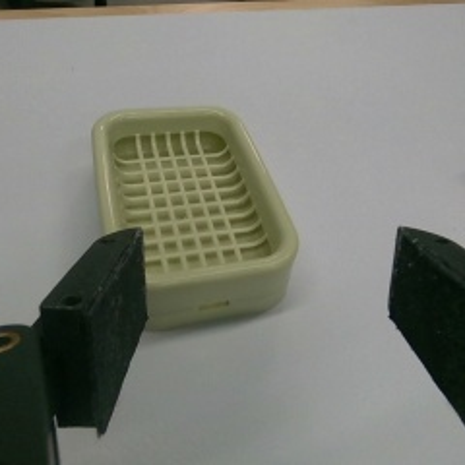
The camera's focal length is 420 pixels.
How far away does the pale green soap dish sit from the point where this was shot? Use a full sentence.
The picture puts the pale green soap dish at a depth of 9.2 in.
Looking at the pale green soap dish, how wide is it? Use a full sentence.
The estimated width of the pale green soap dish is 3.3 in.
